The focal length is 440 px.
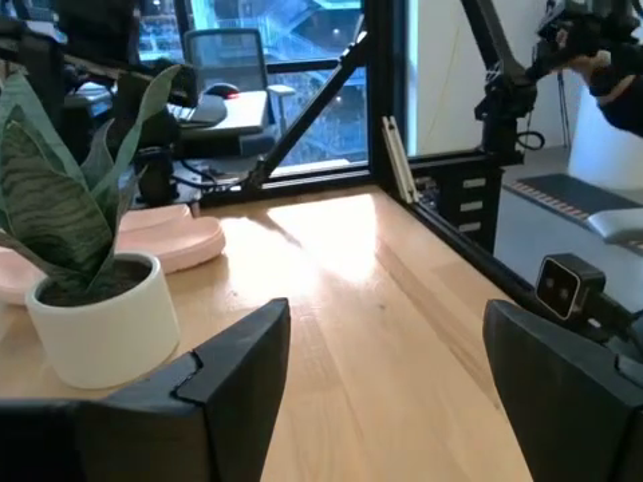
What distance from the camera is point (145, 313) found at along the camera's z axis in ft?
1.139

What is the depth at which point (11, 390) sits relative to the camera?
0.353 meters

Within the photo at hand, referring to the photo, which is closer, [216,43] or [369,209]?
[369,209]

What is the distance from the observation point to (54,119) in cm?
41.9

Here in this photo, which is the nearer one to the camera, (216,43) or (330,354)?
(330,354)

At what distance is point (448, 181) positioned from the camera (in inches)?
30.94

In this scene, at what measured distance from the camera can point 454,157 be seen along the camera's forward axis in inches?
31.55

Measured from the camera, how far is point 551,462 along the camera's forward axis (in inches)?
2.83

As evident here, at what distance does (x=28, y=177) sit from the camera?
0.253 m

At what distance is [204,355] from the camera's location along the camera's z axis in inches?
2.91

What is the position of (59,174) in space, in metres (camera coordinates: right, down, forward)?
(-0.153, -0.039, 0.262)

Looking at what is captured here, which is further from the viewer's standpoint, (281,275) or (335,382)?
(281,275)

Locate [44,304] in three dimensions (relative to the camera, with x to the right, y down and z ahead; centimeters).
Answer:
(-20.2, 4.7, 32.7)

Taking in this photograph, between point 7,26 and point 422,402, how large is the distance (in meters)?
0.477

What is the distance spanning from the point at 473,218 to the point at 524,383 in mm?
785

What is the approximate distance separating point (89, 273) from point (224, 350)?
1.020ft

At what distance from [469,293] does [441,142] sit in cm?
295.4

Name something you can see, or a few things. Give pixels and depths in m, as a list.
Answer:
- plant (82, 273): 0.336 m
